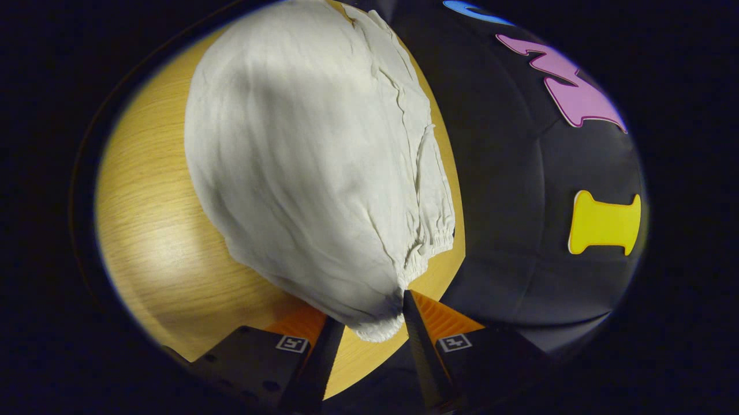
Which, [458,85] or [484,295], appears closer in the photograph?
[458,85]

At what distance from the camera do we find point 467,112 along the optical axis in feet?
1.11

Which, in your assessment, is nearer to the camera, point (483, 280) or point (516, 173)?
point (516, 173)

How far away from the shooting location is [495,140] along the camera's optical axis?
0.32 meters

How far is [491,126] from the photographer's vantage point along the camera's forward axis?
309 mm

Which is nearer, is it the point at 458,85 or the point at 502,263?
the point at 458,85

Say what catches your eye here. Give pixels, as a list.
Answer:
- elastic waist (375, 329)
- trousers (312, 161)

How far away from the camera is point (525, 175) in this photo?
291mm

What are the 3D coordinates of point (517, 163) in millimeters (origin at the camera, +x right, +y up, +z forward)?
(321, 120, 298)

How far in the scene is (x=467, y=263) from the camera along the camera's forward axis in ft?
1.58

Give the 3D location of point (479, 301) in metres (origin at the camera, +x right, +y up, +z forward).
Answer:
(0.311, -0.288, 0.404)

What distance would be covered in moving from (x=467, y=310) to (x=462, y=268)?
0.15 metres

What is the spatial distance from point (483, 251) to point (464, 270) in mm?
89

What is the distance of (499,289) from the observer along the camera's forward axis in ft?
1.26

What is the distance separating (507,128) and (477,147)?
0.319 feet

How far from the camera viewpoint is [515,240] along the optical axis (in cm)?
35.1

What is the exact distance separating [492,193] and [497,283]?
0.29m

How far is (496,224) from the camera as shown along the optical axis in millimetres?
386
